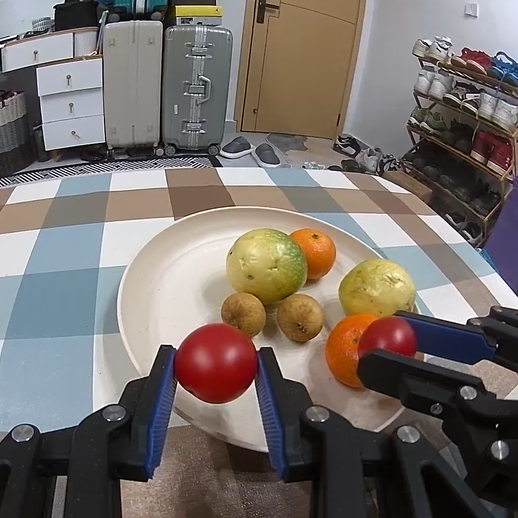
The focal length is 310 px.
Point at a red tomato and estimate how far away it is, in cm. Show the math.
Pixel: (217, 359)
Edge pixels: (185, 339), (248, 386)
Span in the image = sqrt((248 - 185)^2 + (386 - 339)^2) = 79 px
Real span ≈ 2.9 cm
Distance = focal length * real span / span in the image = 310 * 2.9 / 79 = 11.4 cm
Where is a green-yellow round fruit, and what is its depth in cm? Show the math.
Pixel: (267, 265)
Edge pixels: (230, 283), (300, 248)
Span in the image = sqrt((300 - 230)^2 + (283 - 248)^2) = 78 px
Real span ≈ 4.7 cm
Distance = focal length * real span / span in the image = 310 * 4.7 / 78 = 18.7 cm
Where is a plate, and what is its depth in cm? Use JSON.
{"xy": [175, 287], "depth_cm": 20.6}
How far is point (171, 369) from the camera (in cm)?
10.8
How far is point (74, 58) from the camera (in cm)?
112.0
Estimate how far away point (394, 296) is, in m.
0.16
